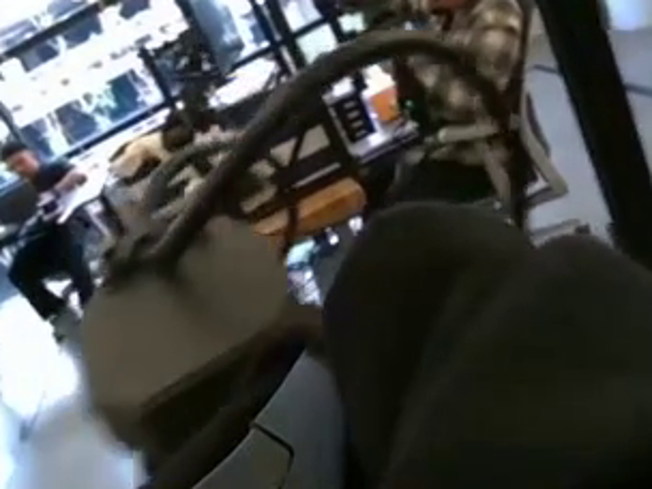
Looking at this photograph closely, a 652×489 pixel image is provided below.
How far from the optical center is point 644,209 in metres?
0.598

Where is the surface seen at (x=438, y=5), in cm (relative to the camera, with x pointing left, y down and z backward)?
(-33.4, -71.6, -210.2)

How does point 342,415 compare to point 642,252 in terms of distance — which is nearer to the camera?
point 342,415

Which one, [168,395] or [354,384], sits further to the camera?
[168,395]

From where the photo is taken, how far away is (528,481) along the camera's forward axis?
6.2 centimetres

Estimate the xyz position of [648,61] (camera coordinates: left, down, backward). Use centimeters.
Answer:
(-167.2, -95.3, -368.3)

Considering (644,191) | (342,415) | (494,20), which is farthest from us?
(494,20)

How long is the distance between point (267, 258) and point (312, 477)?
12.1cm

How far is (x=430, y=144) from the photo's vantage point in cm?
216.5

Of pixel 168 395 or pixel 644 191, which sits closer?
pixel 168 395

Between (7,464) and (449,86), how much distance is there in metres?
2.421

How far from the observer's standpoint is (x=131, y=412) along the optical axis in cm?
16.3

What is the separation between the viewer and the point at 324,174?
1987 millimetres

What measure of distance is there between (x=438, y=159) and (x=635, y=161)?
166.1 cm

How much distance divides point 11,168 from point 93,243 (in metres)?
0.595

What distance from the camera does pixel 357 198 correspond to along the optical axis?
6.320 ft

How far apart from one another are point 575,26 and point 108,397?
481 millimetres

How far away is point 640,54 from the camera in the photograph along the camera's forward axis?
3.826 meters

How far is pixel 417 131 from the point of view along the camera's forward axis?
2182 millimetres

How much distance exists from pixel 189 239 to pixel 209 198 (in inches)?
0.50

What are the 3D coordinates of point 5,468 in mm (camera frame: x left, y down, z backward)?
(1396, 974, -2931)

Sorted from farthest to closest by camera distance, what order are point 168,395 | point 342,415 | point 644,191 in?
point 644,191
point 168,395
point 342,415

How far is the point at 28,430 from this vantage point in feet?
10.257
